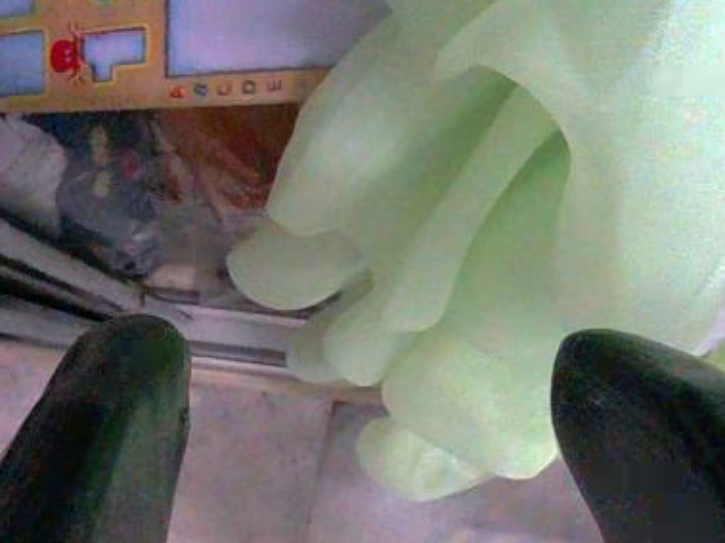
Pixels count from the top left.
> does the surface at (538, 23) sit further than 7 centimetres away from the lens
Yes.
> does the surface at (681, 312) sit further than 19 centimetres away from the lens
No.
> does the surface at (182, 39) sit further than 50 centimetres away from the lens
No.
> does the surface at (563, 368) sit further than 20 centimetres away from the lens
No.
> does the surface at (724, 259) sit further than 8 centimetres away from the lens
Yes.
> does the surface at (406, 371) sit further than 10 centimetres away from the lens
Yes.
